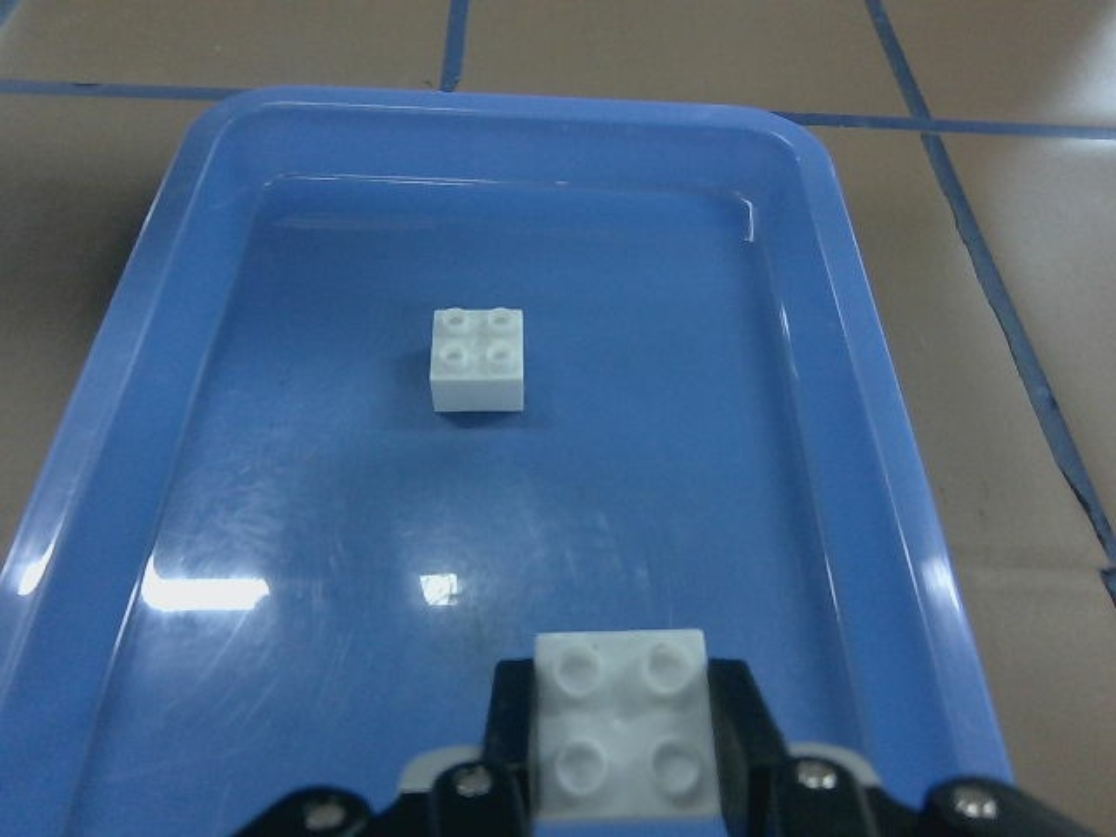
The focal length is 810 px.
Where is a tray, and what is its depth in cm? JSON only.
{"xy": [276, 567], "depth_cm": 25.3}
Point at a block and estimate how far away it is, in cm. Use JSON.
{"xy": [478, 344], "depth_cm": 28.4}
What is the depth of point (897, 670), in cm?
22.1
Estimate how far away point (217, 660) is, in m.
0.24
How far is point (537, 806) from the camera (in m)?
0.11
